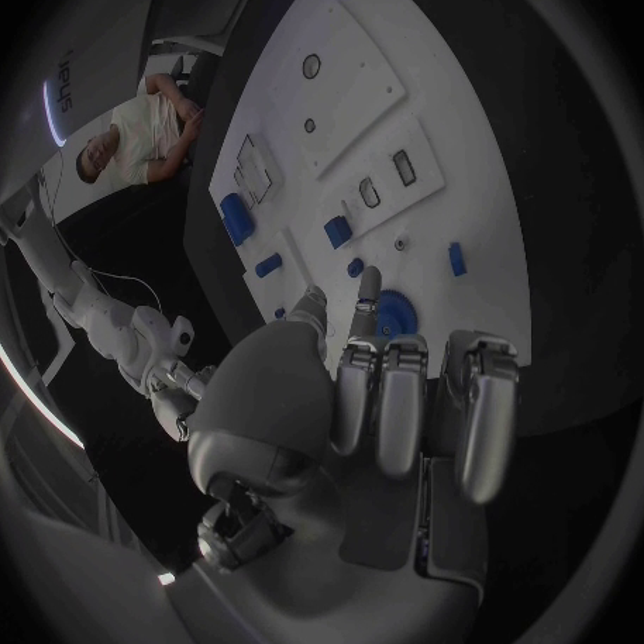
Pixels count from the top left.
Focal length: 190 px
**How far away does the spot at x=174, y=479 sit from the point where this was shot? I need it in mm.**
about 695mm

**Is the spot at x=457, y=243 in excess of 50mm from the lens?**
yes

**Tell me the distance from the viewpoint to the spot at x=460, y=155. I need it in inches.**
about 4.1in

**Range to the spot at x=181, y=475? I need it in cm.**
about 71.8cm

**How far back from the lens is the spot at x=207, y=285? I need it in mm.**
about 543mm

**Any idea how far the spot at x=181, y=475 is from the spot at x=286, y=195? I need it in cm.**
about 114.5cm

